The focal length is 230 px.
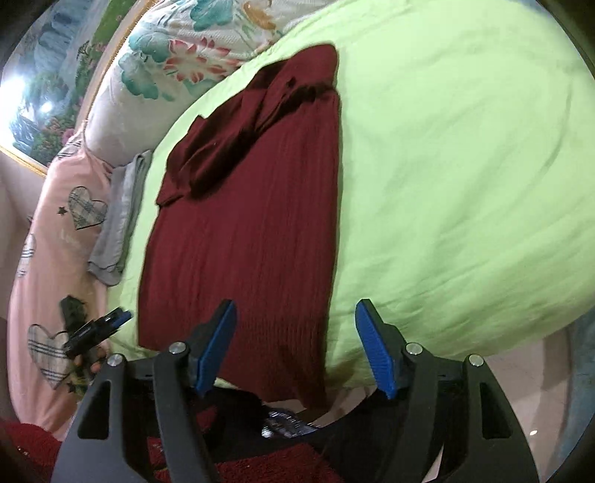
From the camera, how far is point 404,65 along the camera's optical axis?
0.535ft

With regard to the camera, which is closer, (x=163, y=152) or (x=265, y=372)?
(x=265, y=372)

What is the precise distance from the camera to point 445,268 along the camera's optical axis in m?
0.099

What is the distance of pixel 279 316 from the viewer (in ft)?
0.518

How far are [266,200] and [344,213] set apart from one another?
0.100 metres

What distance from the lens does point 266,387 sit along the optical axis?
15.8 centimetres

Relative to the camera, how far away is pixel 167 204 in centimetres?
44.3

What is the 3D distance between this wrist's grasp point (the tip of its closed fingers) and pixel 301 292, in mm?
24

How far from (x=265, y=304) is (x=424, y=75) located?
0.819ft

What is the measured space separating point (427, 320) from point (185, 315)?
0.926ft

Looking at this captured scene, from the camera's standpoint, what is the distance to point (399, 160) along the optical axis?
136mm

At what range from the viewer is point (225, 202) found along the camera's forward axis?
0.293m

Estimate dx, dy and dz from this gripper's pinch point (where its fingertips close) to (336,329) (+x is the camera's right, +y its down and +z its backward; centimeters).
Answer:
(2.4, 1.6, -0.5)

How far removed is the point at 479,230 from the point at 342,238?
0.088 metres

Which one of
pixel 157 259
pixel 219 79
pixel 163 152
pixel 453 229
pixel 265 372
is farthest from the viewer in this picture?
pixel 163 152

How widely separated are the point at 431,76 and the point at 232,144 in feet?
0.862

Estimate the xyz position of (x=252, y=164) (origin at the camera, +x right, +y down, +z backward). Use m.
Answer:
(-0.055, -0.104, -0.279)

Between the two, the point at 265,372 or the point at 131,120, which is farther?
the point at 131,120

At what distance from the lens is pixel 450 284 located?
0.095m

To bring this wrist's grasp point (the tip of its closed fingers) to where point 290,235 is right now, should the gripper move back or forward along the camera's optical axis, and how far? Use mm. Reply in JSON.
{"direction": "forward", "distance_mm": 47}

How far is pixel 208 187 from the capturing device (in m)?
0.334

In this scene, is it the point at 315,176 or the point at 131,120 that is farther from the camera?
the point at 131,120

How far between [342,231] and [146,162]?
829 mm

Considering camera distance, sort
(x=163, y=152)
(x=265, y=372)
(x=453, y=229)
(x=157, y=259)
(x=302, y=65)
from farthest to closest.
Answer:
1. (x=163, y=152)
2. (x=157, y=259)
3. (x=302, y=65)
4. (x=265, y=372)
5. (x=453, y=229)

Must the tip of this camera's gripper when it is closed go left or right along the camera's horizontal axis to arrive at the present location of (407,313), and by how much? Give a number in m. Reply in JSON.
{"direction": "right", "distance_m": 0.059}

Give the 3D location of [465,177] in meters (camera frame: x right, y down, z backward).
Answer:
(0.100, -0.039, -0.102)

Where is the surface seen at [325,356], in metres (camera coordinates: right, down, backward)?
(0.019, 0.072, -0.135)
